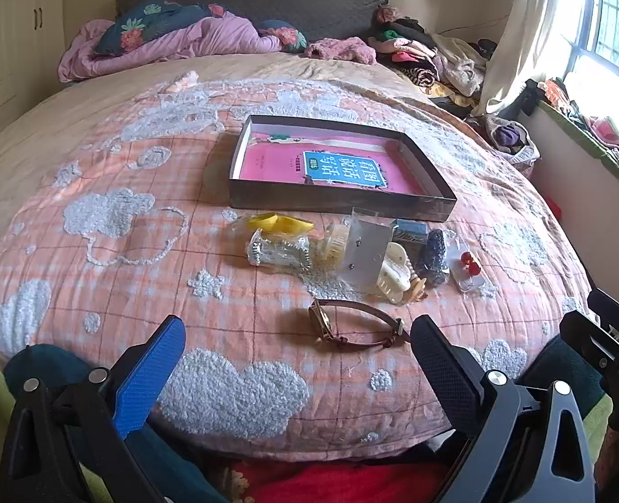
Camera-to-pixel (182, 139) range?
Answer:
0.405 metres
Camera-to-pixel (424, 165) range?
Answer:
0.423 metres
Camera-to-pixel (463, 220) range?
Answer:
0.371 metres
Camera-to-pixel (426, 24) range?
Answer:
1.591 metres
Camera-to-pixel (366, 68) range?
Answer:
1.183 metres
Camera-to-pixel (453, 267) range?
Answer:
0.311 metres
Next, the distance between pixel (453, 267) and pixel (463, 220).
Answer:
0.105 metres
